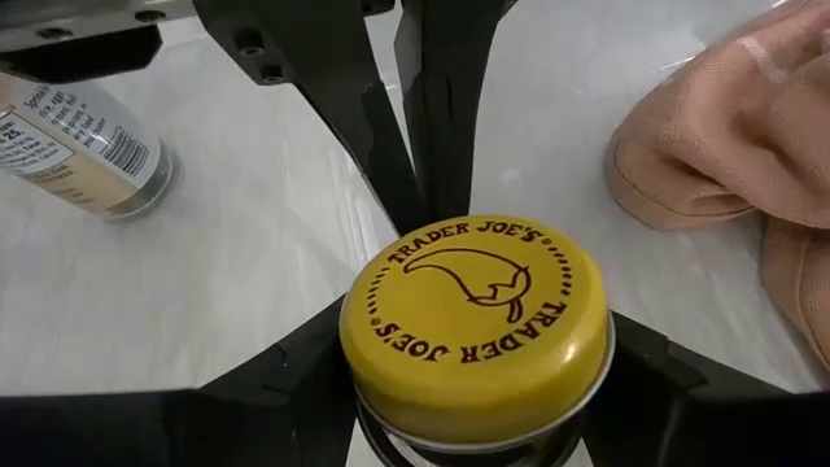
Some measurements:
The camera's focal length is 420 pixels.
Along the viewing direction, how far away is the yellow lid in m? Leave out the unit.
0.070
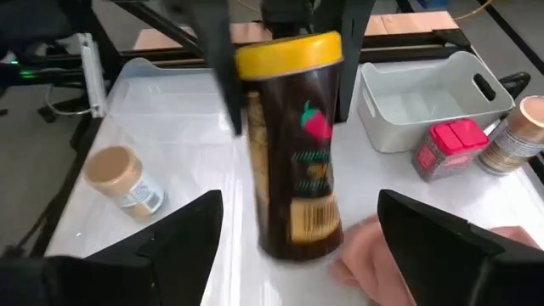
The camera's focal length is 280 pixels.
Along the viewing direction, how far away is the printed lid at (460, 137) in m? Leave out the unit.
0.364
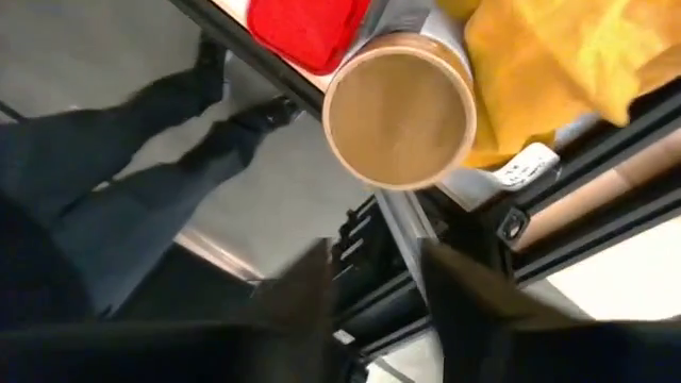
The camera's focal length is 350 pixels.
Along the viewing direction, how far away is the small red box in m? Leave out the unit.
0.152
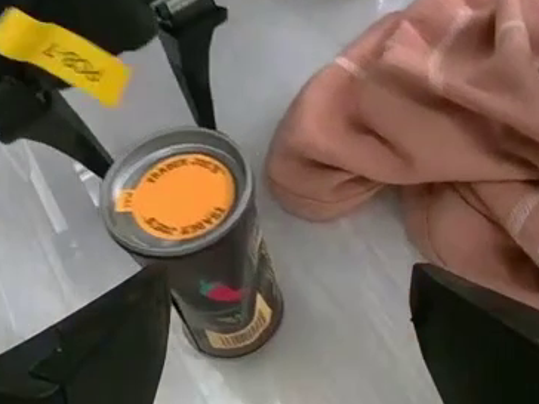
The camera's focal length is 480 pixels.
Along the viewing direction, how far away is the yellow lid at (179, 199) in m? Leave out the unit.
0.148
